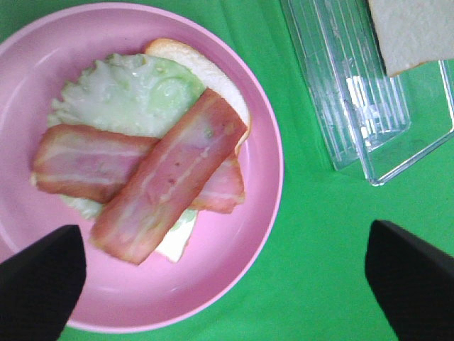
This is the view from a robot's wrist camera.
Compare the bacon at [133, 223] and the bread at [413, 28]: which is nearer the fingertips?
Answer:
Go with the bacon.
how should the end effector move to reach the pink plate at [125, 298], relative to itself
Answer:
Estimate: 2.6 in left, 4.1 in down and 3.5 in forward.
